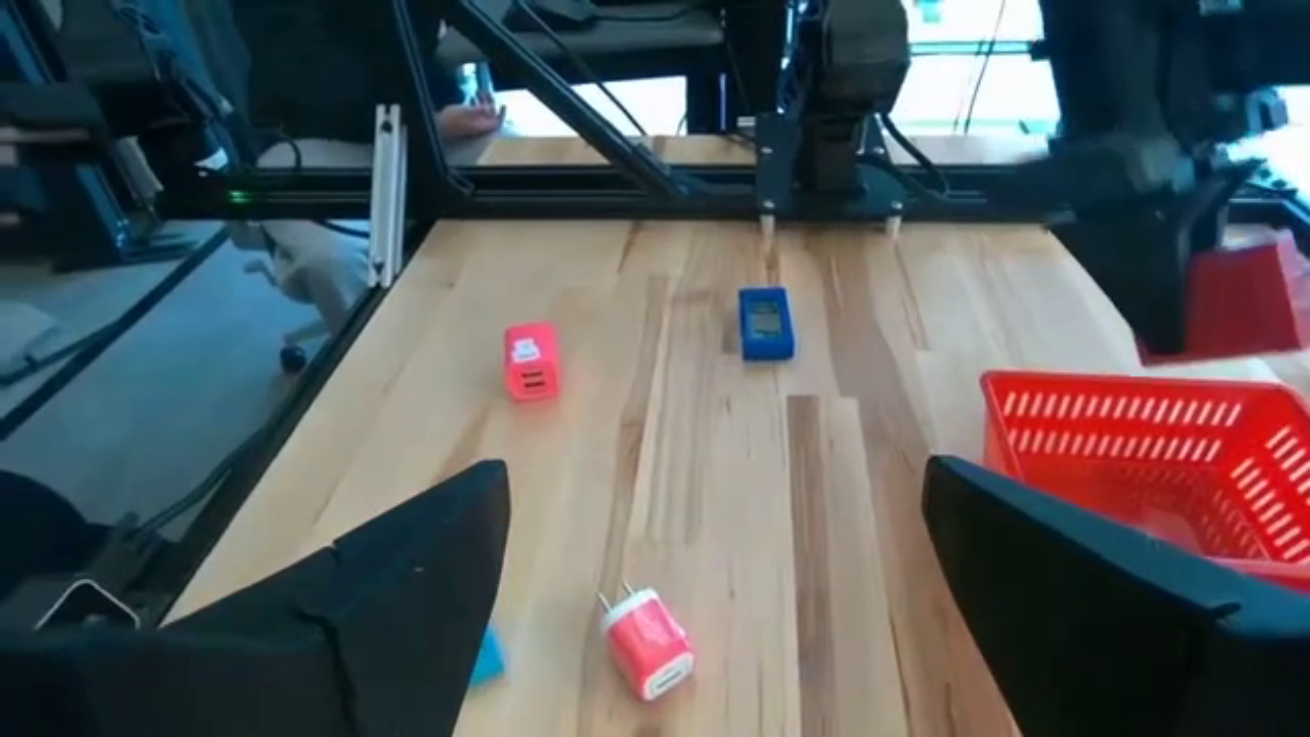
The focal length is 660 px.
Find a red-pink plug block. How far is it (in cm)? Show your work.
Pixel: (529, 338)
Edges: (527, 325), (535, 400)
Size in the image = sqrt((535 - 527)^2 + (400 - 325)^2) = 75 px
Actual size: about 5.1 cm
Depth = focal length * actual size / size in the image = 660 * 5.1 / 75 = 44.9 cm
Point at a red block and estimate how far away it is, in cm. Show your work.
Pixel: (1249, 279)
Edges: (1217, 251), (1229, 357)
Size in the image = sqrt((1229 - 1217)^2 + (357 - 251)^2) = 107 px
Actual size: about 4.4 cm
Depth = focal length * actual size / size in the image = 660 * 4.4 / 107 = 27.1 cm
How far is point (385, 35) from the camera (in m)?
0.52
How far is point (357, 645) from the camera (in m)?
0.06
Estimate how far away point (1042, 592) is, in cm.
7.9
